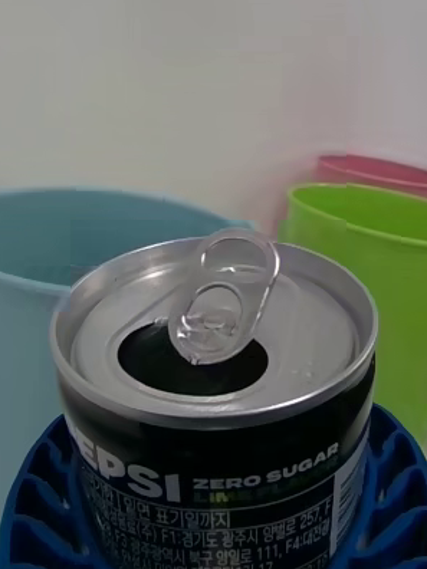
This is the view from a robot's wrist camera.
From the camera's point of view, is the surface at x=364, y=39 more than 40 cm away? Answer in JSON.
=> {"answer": true}
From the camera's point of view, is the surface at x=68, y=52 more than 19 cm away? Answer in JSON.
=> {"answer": true}
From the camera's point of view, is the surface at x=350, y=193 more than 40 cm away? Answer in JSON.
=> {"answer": true}
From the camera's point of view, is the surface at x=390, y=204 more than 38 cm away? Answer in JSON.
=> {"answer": true}
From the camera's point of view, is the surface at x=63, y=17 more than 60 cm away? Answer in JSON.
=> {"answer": false}
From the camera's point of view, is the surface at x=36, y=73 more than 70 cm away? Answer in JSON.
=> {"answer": false}
